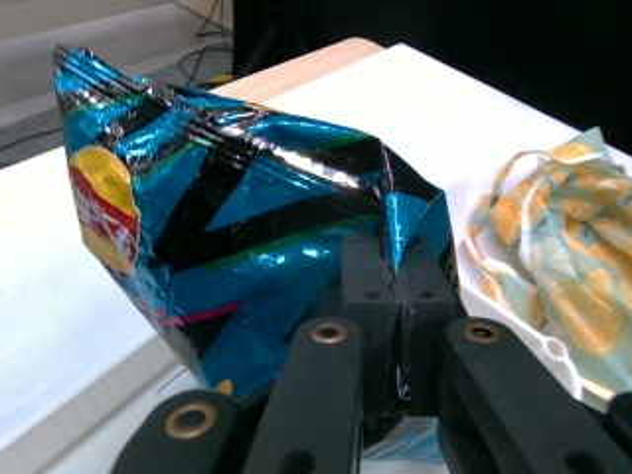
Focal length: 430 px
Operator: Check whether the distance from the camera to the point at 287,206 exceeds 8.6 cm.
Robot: yes
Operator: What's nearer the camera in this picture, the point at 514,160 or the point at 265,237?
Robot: It's the point at 265,237.
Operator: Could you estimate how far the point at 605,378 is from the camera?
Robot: Depth: 26.1 cm.
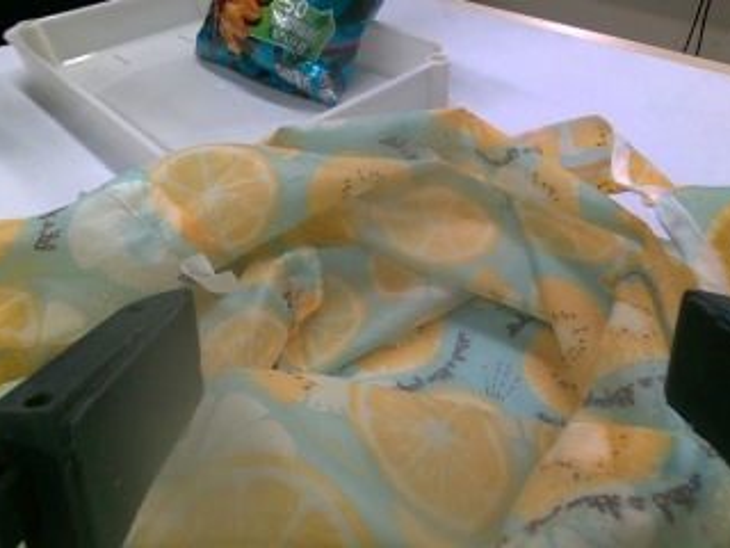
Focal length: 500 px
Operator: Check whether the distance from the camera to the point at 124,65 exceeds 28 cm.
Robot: yes
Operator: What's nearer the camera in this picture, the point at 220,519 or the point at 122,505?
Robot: It's the point at 122,505.
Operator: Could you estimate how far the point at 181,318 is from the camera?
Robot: Depth: 8.6 cm.
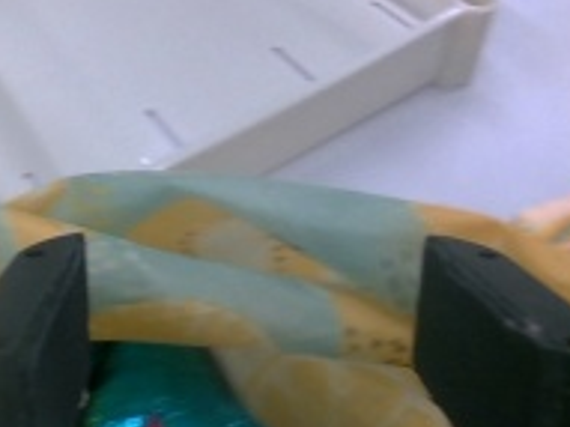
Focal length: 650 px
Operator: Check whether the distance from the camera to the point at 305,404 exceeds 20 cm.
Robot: no
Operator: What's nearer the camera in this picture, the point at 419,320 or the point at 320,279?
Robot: It's the point at 419,320.
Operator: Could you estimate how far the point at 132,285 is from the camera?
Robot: Depth: 11.6 cm.
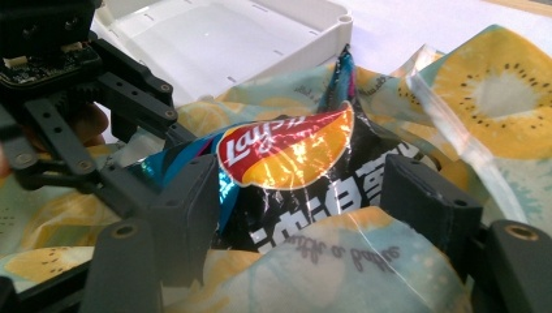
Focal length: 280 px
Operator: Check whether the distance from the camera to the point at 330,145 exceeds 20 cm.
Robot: no
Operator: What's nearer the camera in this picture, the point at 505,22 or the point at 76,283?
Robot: It's the point at 76,283.
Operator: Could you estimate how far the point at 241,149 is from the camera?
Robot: Depth: 11.4 cm.
